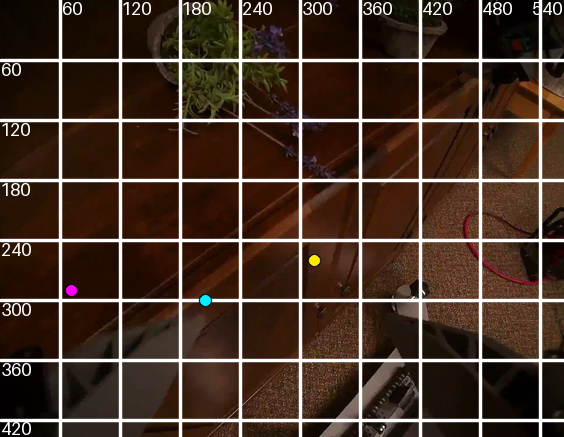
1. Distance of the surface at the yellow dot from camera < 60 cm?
Yes
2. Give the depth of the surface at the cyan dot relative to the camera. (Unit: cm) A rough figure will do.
22
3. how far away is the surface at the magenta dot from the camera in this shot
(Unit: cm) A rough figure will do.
20
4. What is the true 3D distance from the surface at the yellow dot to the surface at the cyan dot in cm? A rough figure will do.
17
